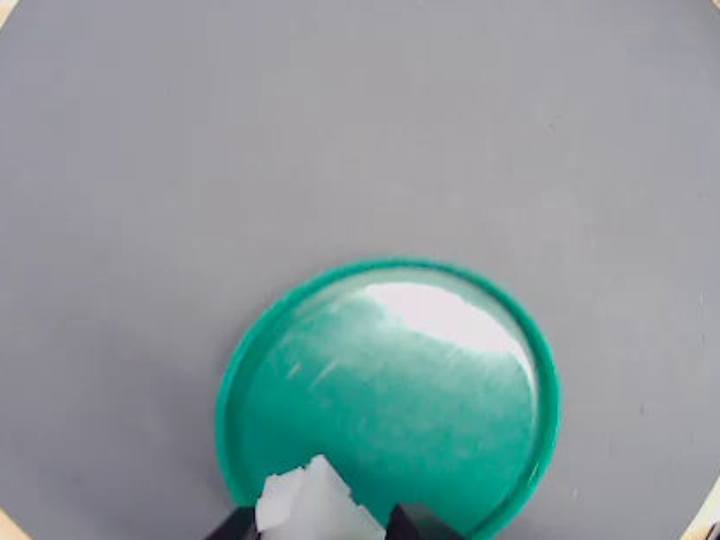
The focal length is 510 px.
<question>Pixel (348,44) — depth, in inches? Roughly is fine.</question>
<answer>5</answer>
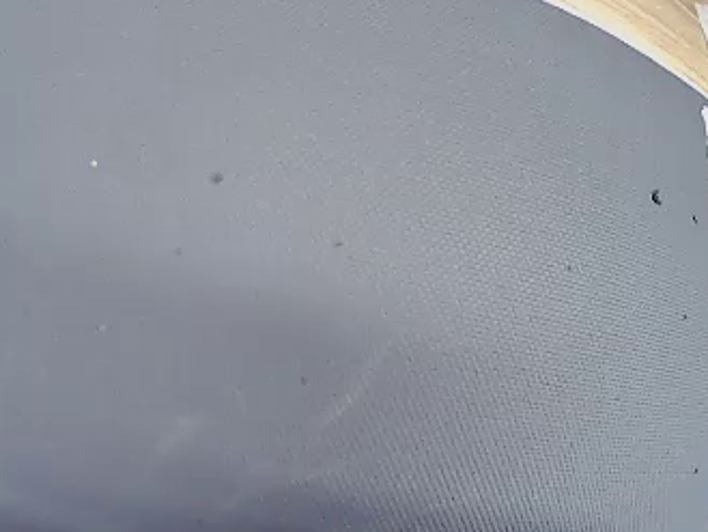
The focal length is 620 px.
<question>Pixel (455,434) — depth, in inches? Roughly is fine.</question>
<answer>3</answer>
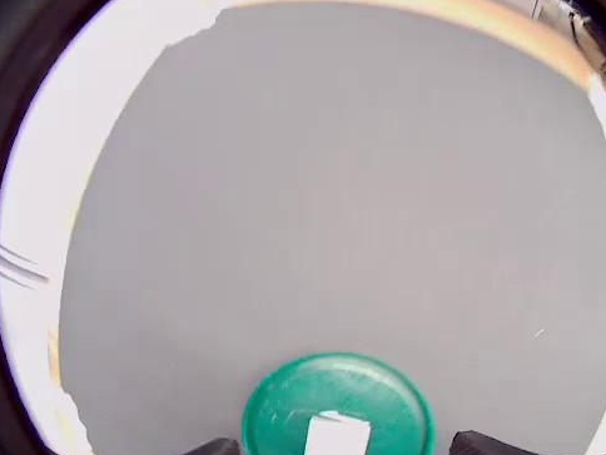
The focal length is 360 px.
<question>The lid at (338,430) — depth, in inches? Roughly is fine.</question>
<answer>5</answer>
